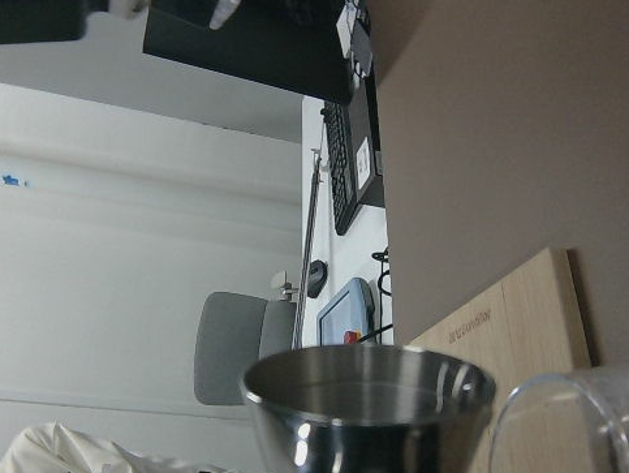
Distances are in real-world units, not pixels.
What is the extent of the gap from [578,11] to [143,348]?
243.8 cm

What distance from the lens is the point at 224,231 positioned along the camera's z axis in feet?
9.722

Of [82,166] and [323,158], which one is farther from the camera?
[82,166]

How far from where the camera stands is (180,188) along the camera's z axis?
266.8 cm

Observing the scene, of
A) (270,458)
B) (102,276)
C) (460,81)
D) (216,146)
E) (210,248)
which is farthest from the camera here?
(210,248)

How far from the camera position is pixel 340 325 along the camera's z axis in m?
1.148

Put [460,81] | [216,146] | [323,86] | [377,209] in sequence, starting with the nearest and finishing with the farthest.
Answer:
[460,81], [323,86], [377,209], [216,146]

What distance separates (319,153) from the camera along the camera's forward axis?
1.532 metres

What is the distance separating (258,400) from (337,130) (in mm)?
1181

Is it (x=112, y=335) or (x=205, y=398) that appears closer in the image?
(x=205, y=398)

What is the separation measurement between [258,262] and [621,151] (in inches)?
102.96

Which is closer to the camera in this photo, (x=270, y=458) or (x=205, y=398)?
(x=270, y=458)

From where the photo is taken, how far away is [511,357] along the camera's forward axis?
488 mm

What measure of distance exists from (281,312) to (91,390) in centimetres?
88.1

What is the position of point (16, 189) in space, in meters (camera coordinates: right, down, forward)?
(-1.356, -0.213, 2.754)

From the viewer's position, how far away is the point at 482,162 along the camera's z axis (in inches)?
24.13

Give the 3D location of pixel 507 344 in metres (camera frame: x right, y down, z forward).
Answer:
(0.159, 0.089, 0.497)

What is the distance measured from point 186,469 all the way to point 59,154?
5.081 feet

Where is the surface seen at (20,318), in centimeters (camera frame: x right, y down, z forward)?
(-123.8, 34.5, 252.5)

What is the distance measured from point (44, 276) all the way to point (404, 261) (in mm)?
2287

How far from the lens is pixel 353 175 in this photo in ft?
3.934

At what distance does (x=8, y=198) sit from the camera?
2725 millimetres

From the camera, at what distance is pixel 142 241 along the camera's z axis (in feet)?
9.347
